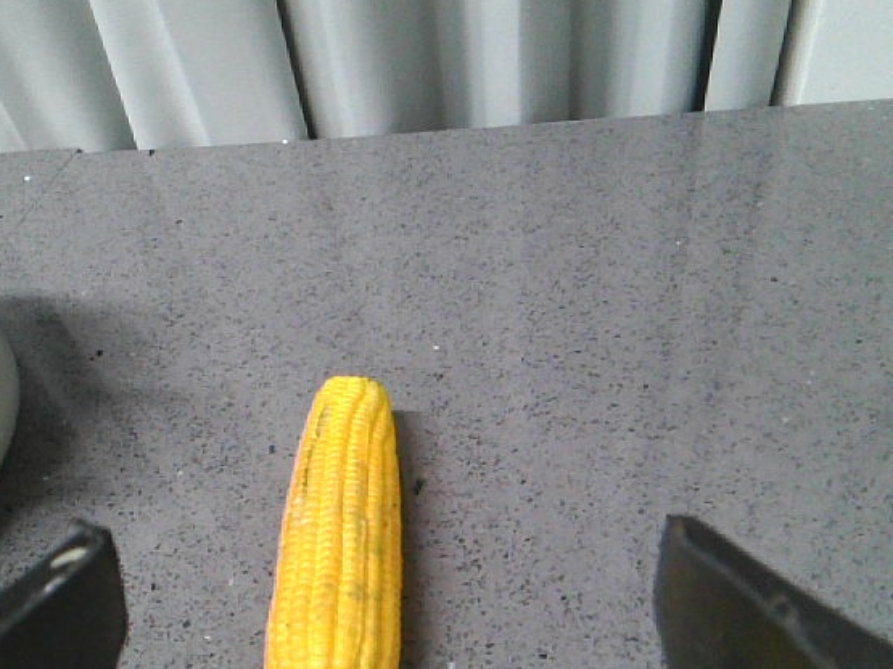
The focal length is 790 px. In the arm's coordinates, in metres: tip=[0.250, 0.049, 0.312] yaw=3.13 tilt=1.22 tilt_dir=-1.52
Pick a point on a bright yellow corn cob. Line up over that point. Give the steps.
Bright yellow corn cob: pixel (333, 624)
Going straight down, the gripper lands: below the image
Error right in the image ≈ -0.042 m
Error up in the image ≈ 0.081 m
Image right, in the arm's axes = (cos(yaw), sin(yaw)) = (cos(3.13), sin(3.13)) = (-1.000, 0.012)
Image up, in the arm's axes = (-sin(yaw), cos(yaw)) = (-0.012, -1.000)
Move = error right × image right + error up × image up = -0.042 × (-1.000, 0.012) + 0.081 × (-0.012, -1.000) = (0.041, -0.082) m
Target = tip + move = (0.250, 0.049) + (0.041, -0.082) = (0.291, -0.033) m
Length of the move = √(0.041² + (-0.082)²) = 0.092 m
Already lined up (within 0.02 m)? 0.092 ≥ 0.02, so no
